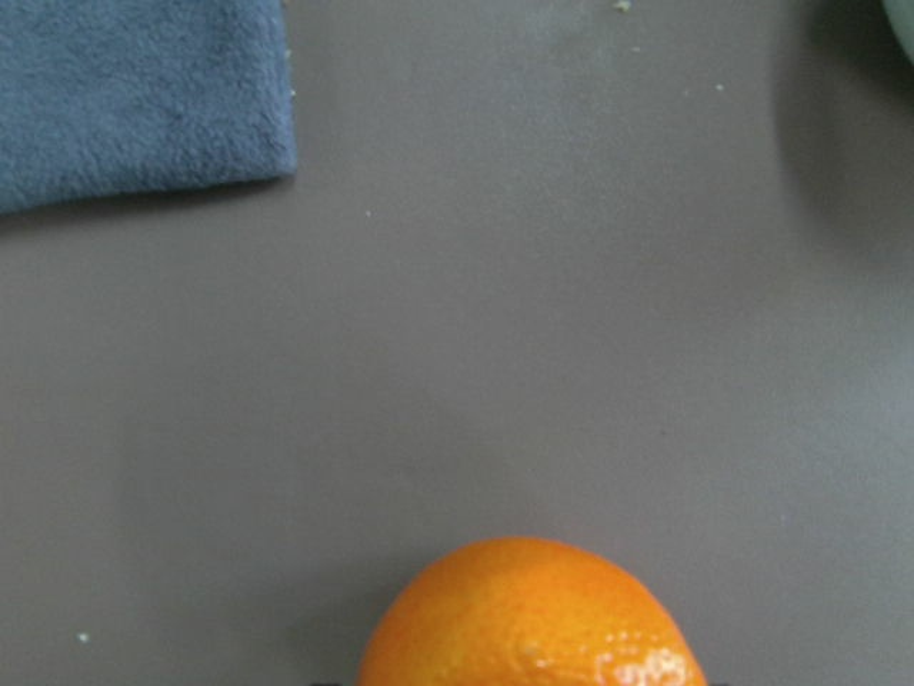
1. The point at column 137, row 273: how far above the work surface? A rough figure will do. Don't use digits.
Zero centimetres
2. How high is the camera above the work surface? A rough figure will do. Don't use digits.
Seventeen centimetres
